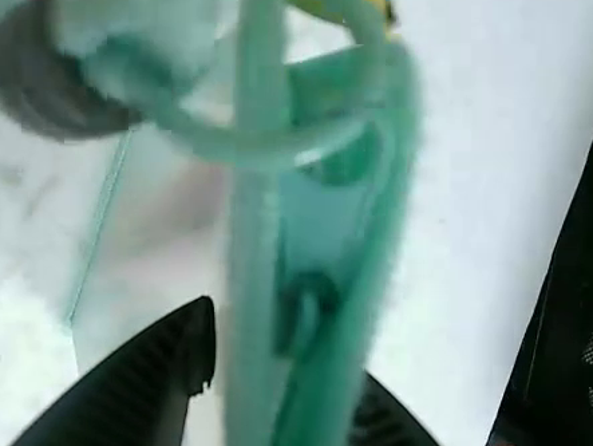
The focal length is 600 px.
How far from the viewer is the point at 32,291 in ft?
0.850

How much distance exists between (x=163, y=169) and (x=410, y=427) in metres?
0.184

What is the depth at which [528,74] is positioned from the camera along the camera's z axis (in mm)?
420

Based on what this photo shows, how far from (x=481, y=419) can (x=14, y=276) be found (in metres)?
0.383

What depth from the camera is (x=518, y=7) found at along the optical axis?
0.399 m

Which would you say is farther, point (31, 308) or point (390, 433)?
point (31, 308)

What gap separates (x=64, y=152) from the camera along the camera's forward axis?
0.833 feet

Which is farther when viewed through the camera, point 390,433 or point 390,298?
point 390,298

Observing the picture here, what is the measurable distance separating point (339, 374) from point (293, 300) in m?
0.015

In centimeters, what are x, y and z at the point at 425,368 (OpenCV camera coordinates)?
(9.2, 10.5, 43.2)

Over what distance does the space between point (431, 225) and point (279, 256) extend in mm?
309

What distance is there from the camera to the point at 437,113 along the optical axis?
14.92 inches

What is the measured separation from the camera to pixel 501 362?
0.485m

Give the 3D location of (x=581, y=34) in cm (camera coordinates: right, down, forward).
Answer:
(19.9, -13.2, 44.3)

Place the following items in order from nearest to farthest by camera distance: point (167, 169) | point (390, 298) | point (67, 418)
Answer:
point (67, 418) < point (167, 169) < point (390, 298)

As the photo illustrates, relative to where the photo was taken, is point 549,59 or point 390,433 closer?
point 390,433

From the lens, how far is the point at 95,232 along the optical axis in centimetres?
27.0

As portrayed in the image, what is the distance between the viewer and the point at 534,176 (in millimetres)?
451

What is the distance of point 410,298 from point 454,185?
0.079 m

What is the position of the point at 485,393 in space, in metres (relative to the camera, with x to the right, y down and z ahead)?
(0.150, 0.136, 0.483)

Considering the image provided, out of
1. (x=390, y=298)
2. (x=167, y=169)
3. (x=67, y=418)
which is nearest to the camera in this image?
(x=67, y=418)

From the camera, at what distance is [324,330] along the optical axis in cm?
10.4

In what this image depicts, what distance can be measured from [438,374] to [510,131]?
17.9cm
